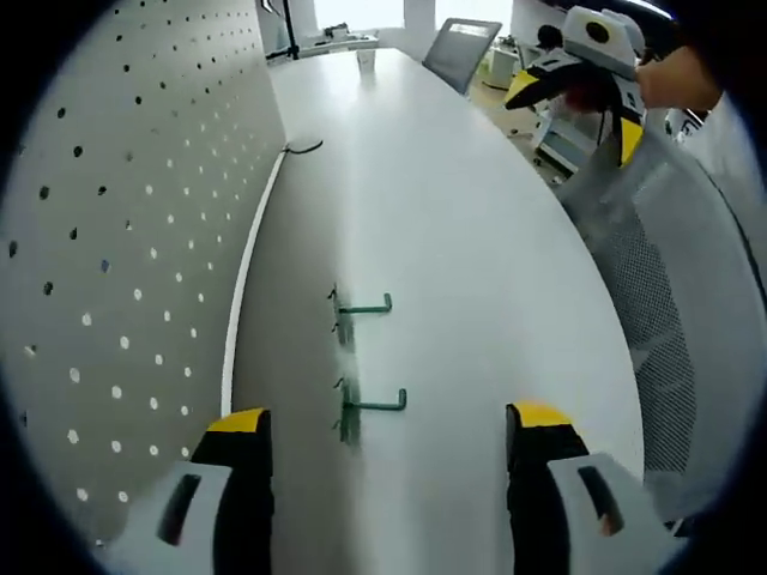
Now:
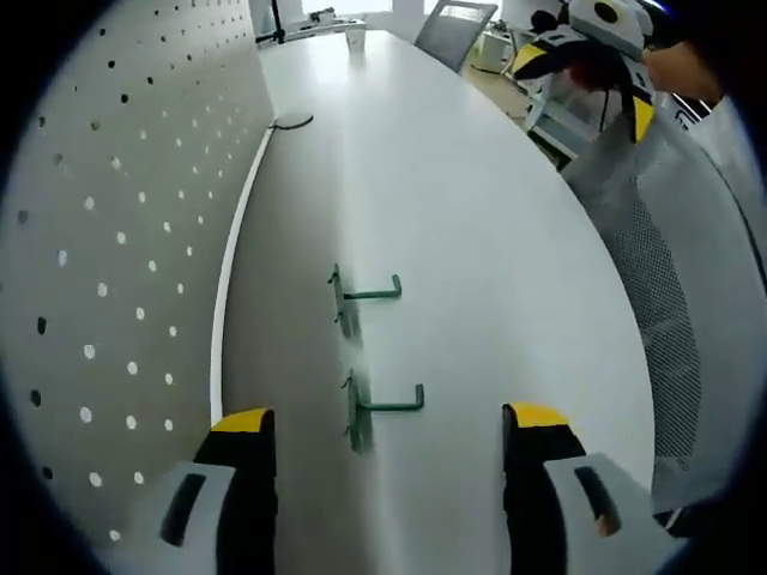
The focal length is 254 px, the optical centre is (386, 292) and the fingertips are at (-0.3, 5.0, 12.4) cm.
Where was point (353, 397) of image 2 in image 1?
[342, 396]
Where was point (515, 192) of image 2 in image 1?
[507, 214]
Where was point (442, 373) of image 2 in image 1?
[426, 379]
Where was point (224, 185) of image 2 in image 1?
[240, 207]
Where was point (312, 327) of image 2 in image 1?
[311, 336]
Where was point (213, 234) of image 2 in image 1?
[230, 252]
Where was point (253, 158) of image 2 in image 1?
[266, 182]
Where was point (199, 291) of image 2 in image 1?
[216, 301]
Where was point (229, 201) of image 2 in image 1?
[244, 223]
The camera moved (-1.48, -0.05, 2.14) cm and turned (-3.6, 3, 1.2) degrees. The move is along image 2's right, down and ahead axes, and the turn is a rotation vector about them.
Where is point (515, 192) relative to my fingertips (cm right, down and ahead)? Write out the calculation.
Same point in image 1: (507, 214)
Lens distortion: too large to triangulate
Estimated depth ≈ 21.2 cm
Right of the camera ≈ 12.7 cm
Down from the camera ≈ -9.9 cm
Offset = (right, down, depth) − fingertips = (12.7, -9.9, 21.2) − (-0.3, 5.0, 12.4) = (13.0, -14.9, 8.8) cm
Between the fingers? no
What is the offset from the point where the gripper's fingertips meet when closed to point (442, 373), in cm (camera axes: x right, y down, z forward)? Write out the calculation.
Same point in image 1: (426, 379)
Lens distortion: small
Without the rotation = (426, 379) rotated by (3.6, -3, -1.2) degrees = (413, 360)
Parallax in x = 413 − 442 = -29 px
Pixels from centre = 413 − 386 = 27 px
Depth = (focal length × move right − pixels from centre × move ahead) / parallax = (254 × (-1.48) − 27 × 2.14) / (-29) = (-375.92 − 57.78) / (-29) = -433.7 / (-29) = 15.0 cm
Right of the camera ≈ 3.5 cm
Down from the camera ≈ 5.0 cm
Offset = (right, down, depth) − fingertips = (3.5, 5.0, 15.0) − (-0.3, 5.0, 12.4) = (3.8, 0.0, 2.6) cm
Between the fingers? no
